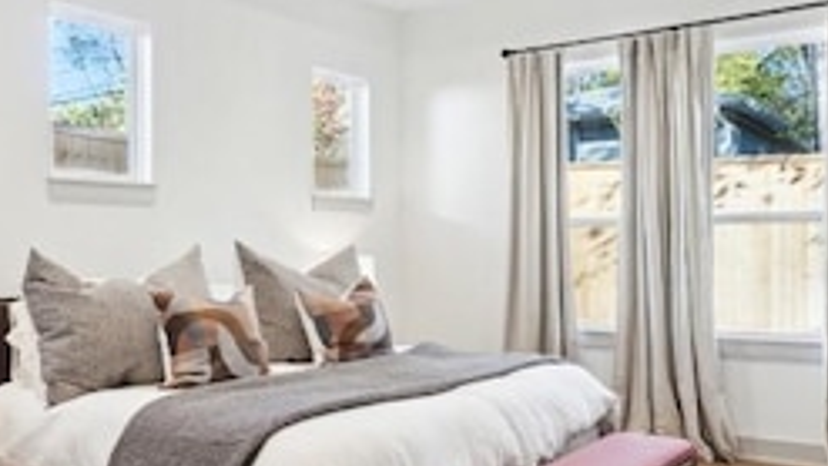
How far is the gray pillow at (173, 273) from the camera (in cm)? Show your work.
Opposite edges: (143, 281), (208, 281)
Real size ≈ 29.2 cm
Size in pixels = 208 - 143 = 65 px
Focal length ≈ 920 px
Distance = focal length × real size / size in pixels = 920 × 29.2 / 65 = 413.3 cm
